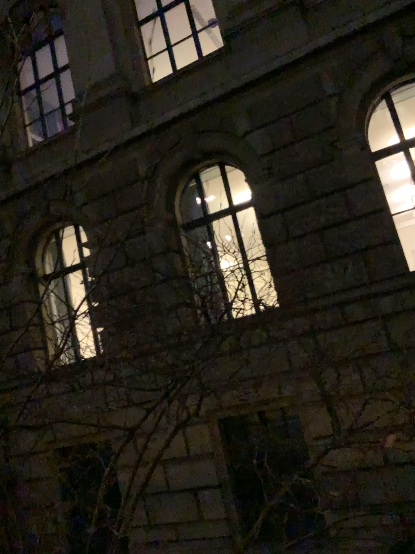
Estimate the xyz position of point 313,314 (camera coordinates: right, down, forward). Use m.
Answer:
(0.27, 0.11, 1.15)

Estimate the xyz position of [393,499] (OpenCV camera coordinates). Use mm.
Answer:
(777, 950, 1923)

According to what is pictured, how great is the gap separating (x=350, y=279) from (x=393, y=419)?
49cm

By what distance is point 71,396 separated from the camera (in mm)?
1237

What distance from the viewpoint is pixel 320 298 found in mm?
1313

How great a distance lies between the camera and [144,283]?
4.10 ft

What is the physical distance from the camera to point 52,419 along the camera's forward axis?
1359 mm

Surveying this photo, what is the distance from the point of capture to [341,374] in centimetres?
159

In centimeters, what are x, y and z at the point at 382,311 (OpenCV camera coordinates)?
(54, 12, 143)

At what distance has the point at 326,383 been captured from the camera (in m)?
1.59

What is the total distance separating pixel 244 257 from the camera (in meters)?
1.12

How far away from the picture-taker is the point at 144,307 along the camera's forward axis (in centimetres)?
125

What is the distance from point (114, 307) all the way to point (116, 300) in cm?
2

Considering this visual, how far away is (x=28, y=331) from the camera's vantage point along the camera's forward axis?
1.11 meters
